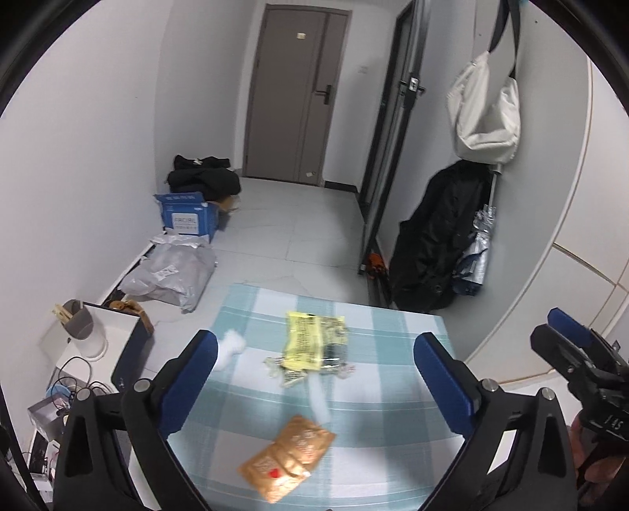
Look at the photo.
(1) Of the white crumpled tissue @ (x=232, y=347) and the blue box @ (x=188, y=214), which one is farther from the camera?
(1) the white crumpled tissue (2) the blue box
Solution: (2)
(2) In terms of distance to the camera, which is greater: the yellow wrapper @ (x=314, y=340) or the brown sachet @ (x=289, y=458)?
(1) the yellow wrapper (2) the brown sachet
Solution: (1)
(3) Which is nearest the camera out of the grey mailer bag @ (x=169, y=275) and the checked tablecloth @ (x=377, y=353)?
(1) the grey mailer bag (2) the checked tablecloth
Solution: (2)
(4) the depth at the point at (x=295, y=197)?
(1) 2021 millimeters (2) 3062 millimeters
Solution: (1)
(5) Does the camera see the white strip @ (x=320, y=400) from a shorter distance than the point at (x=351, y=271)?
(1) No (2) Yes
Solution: (2)
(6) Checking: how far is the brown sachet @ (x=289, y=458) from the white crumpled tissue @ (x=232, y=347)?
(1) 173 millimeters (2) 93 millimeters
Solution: (1)
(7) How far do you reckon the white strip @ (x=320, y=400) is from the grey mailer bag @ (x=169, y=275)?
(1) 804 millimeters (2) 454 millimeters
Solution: (1)
